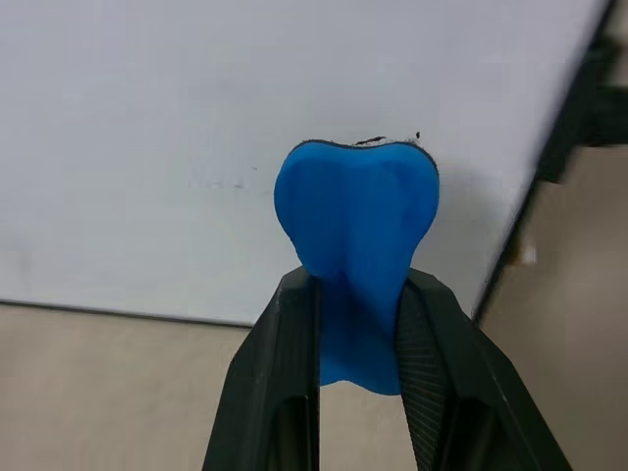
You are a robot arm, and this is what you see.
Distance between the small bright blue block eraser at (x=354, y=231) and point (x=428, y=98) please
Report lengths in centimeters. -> approximately 5.0 centimeters
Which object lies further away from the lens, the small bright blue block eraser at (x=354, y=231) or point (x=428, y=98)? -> point (x=428, y=98)
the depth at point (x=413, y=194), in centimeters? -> approximately 7.5 centimeters
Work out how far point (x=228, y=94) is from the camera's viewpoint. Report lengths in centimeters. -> approximately 11.0 centimeters
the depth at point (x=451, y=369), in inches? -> approximately 2.5 inches
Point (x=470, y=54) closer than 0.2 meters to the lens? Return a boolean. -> true
